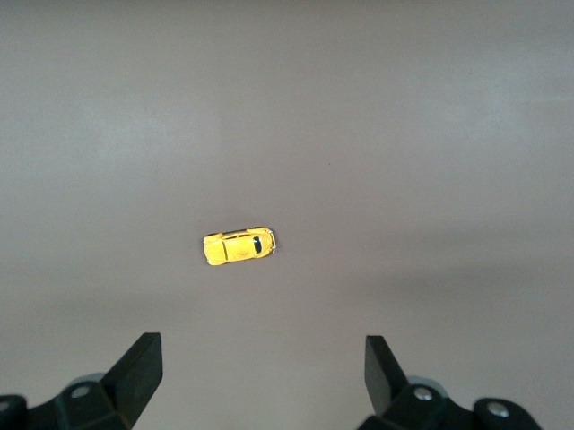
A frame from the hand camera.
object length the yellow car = 10.6 cm
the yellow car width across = 4.5 cm
